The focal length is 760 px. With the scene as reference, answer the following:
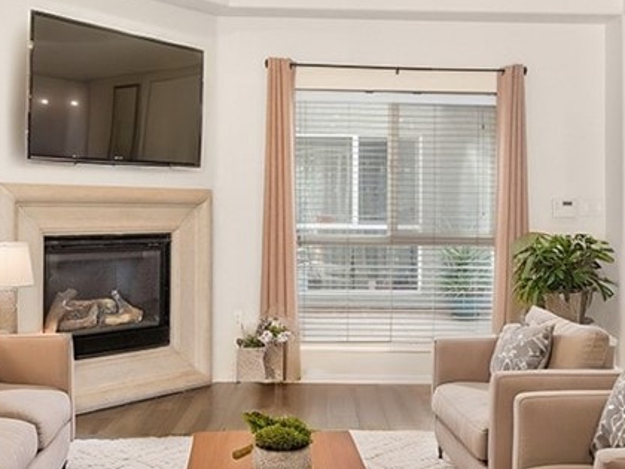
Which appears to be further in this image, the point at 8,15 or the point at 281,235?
the point at 281,235

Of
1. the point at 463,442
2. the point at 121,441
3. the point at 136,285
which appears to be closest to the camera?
the point at 463,442

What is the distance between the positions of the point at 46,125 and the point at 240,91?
5.27 feet

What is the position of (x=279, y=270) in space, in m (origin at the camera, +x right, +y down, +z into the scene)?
(-0.25, 0.26, 5.79)

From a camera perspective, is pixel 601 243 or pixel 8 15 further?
pixel 601 243

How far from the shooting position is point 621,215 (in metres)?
5.63

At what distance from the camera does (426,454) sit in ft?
13.7

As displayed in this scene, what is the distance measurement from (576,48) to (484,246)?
1.73 m

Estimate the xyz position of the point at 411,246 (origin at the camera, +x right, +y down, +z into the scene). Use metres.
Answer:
(0.79, 0.09, 5.99)

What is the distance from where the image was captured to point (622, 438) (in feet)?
8.53

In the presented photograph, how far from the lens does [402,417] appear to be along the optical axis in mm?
4952

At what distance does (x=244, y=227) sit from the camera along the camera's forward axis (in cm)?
589

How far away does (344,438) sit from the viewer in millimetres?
3255

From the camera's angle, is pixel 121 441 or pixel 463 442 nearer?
pixel 463 442

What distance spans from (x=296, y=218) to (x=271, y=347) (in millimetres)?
1010

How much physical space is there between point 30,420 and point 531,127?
4226 millimetres

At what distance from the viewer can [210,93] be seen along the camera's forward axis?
5.82 meters

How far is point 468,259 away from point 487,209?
1.41ft

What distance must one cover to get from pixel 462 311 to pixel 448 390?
2.15 metres

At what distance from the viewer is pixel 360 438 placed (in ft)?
14.7

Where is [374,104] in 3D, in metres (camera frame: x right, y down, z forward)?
(0.49, -1.03, 5.93)

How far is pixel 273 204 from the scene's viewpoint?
5.75 metres

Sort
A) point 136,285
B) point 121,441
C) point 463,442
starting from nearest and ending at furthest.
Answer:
1. point 463,442
2. point 121,441
3. point 136,285
